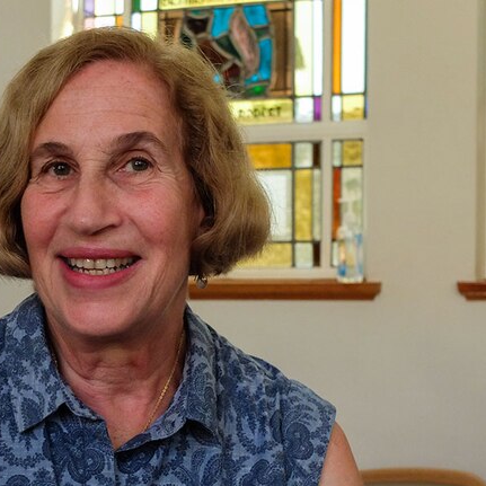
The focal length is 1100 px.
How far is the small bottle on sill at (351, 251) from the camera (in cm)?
378.7
